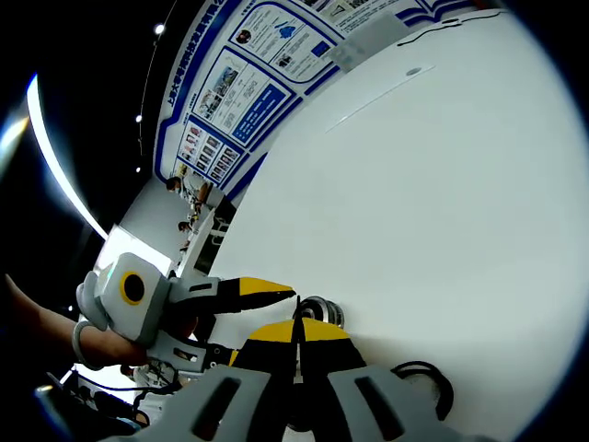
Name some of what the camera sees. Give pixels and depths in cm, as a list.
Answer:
- wheel (319, 310): 13.4 cm

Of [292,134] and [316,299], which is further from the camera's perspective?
[292,134]

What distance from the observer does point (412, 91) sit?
0.214 m

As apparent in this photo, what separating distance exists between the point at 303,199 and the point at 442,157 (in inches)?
8.35

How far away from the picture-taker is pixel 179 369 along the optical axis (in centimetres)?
10.3

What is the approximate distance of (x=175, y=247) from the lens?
3579 mm

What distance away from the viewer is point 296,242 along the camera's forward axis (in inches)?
9.83

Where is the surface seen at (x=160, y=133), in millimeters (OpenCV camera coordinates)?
(-2427, -1665, 2504)

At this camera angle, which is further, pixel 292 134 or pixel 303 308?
pixel 292 134

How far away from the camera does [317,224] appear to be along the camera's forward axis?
0.235 m

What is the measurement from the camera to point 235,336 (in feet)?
0.797

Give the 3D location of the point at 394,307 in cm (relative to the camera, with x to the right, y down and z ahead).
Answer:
(6.3, 5.2, 10.9)

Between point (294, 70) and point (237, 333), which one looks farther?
point (294, 70)

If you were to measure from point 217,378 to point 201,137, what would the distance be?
127.79 inches

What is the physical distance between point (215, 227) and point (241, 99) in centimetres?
159.9

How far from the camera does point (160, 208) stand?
350.7cm

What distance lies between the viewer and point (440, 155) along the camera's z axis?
13.3cm

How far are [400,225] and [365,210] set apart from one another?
0.046 metres
